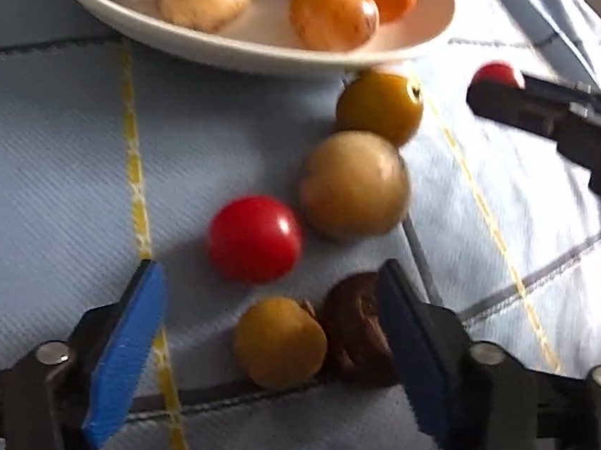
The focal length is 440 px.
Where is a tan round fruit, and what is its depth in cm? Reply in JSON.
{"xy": [356, 181], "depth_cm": 14.9}
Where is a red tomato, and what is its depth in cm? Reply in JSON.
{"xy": [254, 239], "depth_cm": 13.3}
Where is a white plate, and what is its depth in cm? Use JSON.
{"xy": [258, 50], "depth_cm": 16.1}
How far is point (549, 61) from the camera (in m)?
0.309
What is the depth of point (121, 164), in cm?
16.4
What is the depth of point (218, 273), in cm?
14.8
